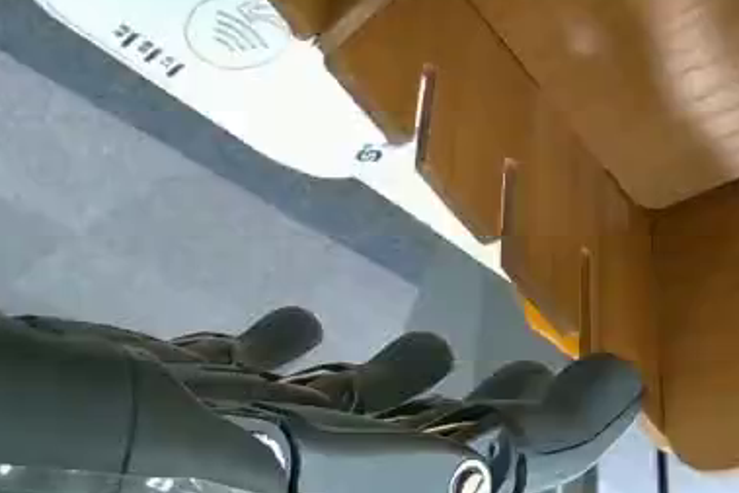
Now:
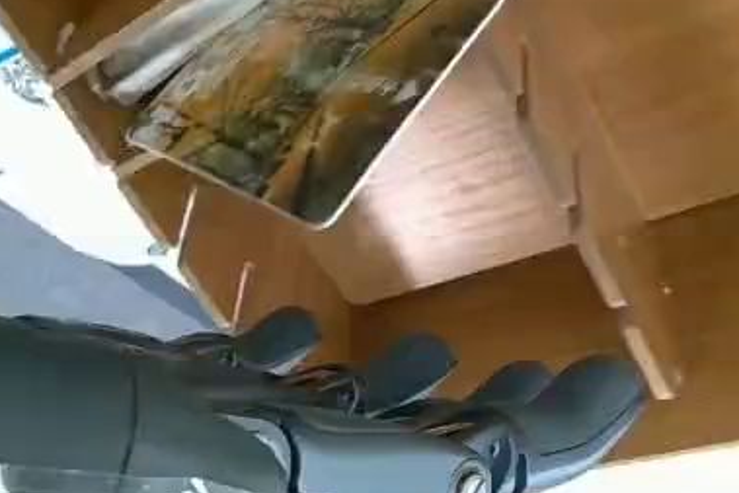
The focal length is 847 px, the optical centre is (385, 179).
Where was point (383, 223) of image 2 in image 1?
[695, 79]
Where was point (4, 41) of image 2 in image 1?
out of view
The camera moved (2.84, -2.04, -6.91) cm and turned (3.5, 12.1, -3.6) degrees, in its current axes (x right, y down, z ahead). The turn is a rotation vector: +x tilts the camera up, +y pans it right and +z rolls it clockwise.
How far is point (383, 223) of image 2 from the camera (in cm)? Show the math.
Same point in image 1: (695, 79)
Lens distortion: small
Corrected for the turn = (695, 79) rotated by (-3.5, -12.1, 3.6) degrees = (507, 148)
Parallax in x = 507 - 383 = 124 px
Pixels from centre = 507 - 385 = 122 px
Depth = (focal length * move right - pixels from centre * move ahead) / parallax = (847 * 2.84 - 122 * (-6.91)) / 124 = (2405.48 - (-843.02)) / 124 = 3248.5 / 124 = 26.2 cm
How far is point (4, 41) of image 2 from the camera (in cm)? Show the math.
Same point in image 1: out of view, so can't triangulate
Depth by eye ~ 24.9 cm
